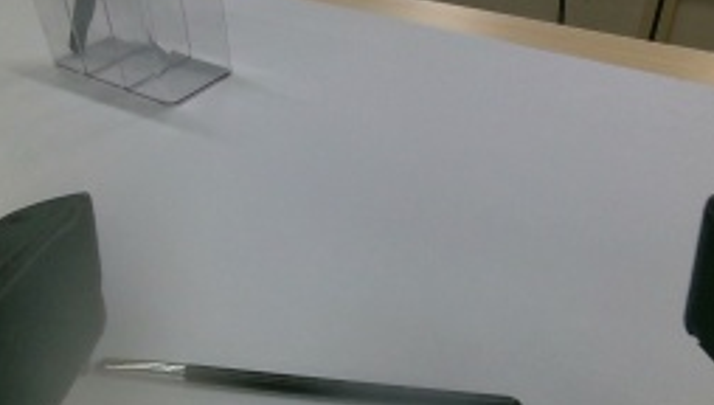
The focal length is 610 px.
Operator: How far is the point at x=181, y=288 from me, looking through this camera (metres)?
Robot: 0.256
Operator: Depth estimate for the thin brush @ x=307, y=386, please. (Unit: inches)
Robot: 8.5
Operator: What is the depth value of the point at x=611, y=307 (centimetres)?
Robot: 24.4
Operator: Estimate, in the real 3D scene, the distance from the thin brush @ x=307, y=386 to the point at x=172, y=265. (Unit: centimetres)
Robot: 8.9
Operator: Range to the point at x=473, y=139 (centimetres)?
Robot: 34.2
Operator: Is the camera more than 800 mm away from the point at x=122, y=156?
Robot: no
